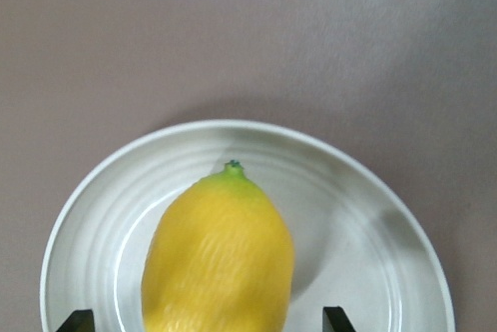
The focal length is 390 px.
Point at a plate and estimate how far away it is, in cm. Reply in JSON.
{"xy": [382, 261], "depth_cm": 17.5}
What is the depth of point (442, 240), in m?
0.18
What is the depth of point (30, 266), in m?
0.22
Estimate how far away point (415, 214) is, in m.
0.18
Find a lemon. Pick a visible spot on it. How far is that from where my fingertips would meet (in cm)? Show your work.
Where the fingertips would meet: at (210, 313), depth ≈ 16.4 cm
Lemon: at (219, 276), depth ≈ 13.7 cm
Forward = object depth − fingertip depth = 13.7 − 16.4 = -2.7 cm
Right of the fingertips ≈ 0.5 cm
Down from the fingertips ≈ -2.3 cm
Straight-line distance = √(forward² + right² + down²) = √((-2.7)² + 0.5² + (-2.3)²) = 3.6 cm
